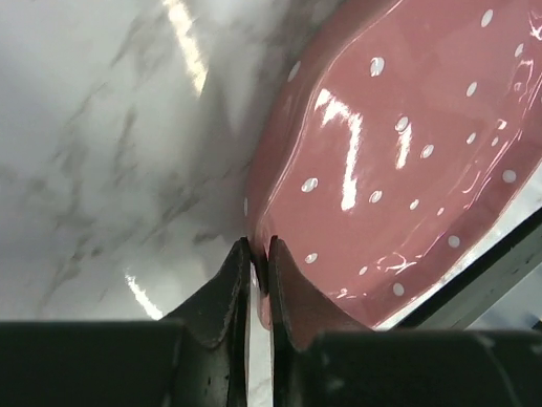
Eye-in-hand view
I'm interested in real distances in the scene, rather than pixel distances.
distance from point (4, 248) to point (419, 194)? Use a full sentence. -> A string stretched from point (4, 248) to point (419, 194) would measure 16.8 cm.
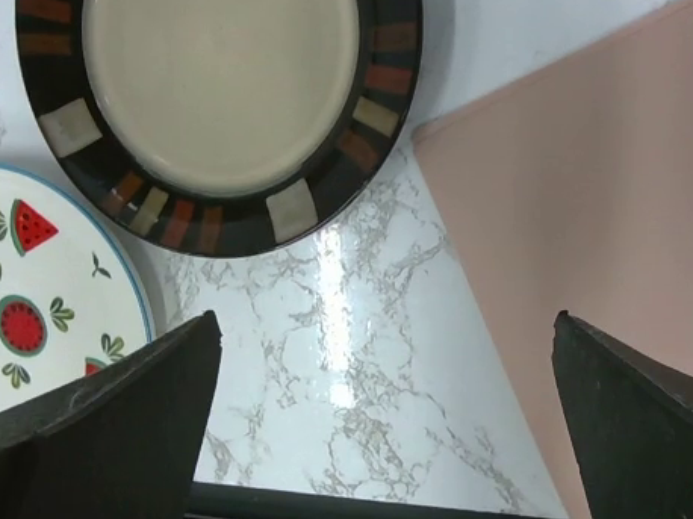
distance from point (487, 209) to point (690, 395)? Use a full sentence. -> A string stretched from point (487, 209) to point (690, 395) would measure 20.3 cm.
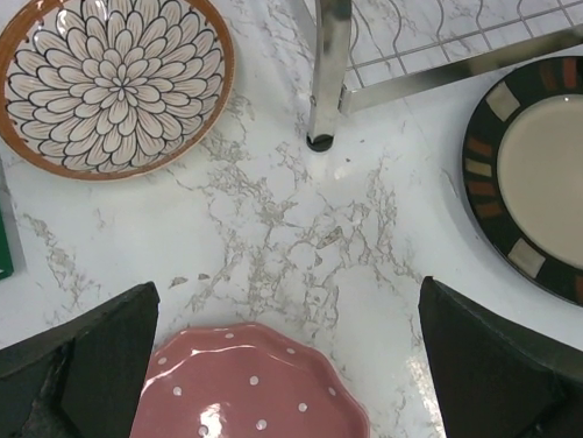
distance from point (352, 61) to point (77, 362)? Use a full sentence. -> A string stretched from point (352, 61) to point (77, 362) would measure 38.8 cm.
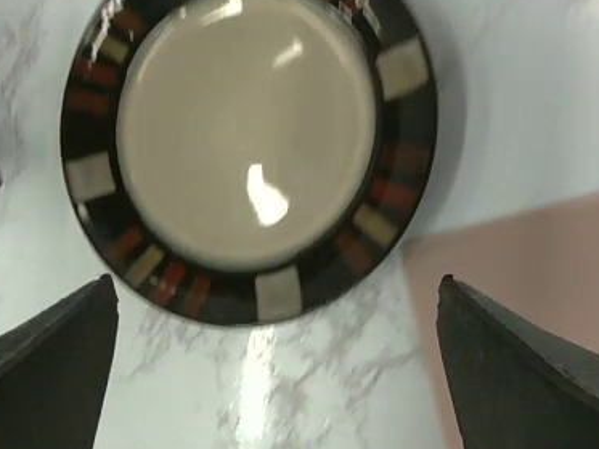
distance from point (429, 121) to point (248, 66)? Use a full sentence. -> A string stretched from point (429, 121) to point (248, 66) would measure 11.1 cm.
